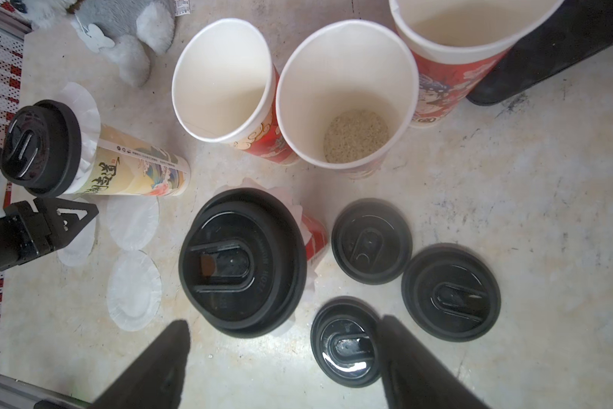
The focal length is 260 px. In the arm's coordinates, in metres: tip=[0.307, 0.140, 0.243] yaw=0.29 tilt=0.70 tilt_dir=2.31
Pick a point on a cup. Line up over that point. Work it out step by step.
Cup: at (226, 74)
Spot straight below the gripper: (345, 272)
Error right in the picture ~ -0.092 m
Error up in the picture ~ 0.178 m
Picture right, in the arm's axes = (cos(yaw), sin(yaw)) = (cos(0.29), sin(0.29)) = (0.958, 0.286)
Picture up, in the arm's axes = (-sin(yaw), cos(yaw)) = (-0.286, 0.958)
Move = error right * picture right + error up * picture up = -0.092 * (0.958, 0.286) + 0.178 * (-0.286, 0.958) = (-0.139, 0.144) m
Goal = tip + move = (0.307, 0.140) + (-0.139, 0.144) = (0.168, 0.284) m
Distance to move = sqrt((-0.139)**2 + 0.144**2) = 0.200 m
Lined up before moving (within 0.02 m)? 0.200 >= 0.02, so no
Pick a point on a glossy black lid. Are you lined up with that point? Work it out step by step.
Glossy black lid: at (344, 323)
Spot straight below the gripper: (345, 272)
Error right in the picture ~ -0.003 m
Error up in the picture ~ -0.051 m
Picture right, in the arm's axes = (cos(yaw), sin(yaw)) = (cos(0.29), sin(0.29)) = (0.958, 0.286)
Picture up, in the arm's axes = (-sin(yaw), cos(yaw)) = (-0.286, 0.958)
Move = error right * picture right + error up * picture up = -0.003 * (0.958, 0.286) + (-0.051) * (-0.286, 0.958) = (0.012, -0.050) m
Goal = tip + move = (0.307, 0.140) + (0.012, -0.050) = (0.319, 0.090) m
Distance to move = sqrt(0.012**2 + (-0.050)**2) = 0.051 m
Lined up (within 0.02 m)? 0.051 >= 0.02, so no
